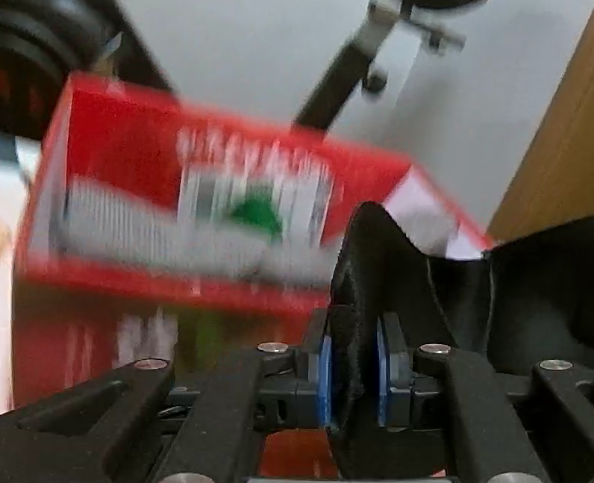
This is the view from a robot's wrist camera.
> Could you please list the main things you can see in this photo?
There is an open box, a piece of fabric held in a gripper, and part of a metal stand or frame behind them.
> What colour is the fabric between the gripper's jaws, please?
The fabric is black.
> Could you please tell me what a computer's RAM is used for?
Temporarily storing data in active use.
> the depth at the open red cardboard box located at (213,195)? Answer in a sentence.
I'd estimate 45.6 cm.
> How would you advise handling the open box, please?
Hold it gently by its sides, keeping it upright.
